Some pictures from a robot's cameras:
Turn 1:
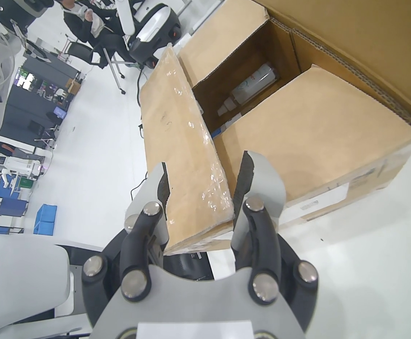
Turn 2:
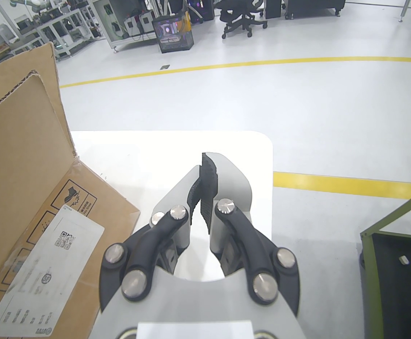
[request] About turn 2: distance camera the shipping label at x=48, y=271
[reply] Approximately 170 millimeters.
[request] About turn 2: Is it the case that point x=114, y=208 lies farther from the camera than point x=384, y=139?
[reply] nope
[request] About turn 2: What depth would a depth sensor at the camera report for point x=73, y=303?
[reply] Somewhere near 194 millimeters.
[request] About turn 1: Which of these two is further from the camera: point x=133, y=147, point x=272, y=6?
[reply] The farther one is point x=133, y=147.
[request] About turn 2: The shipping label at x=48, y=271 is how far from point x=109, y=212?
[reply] Straight line: 94 millimeters.
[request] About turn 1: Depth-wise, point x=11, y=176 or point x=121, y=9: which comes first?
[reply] Pretty sure it's point x=121, y=9.
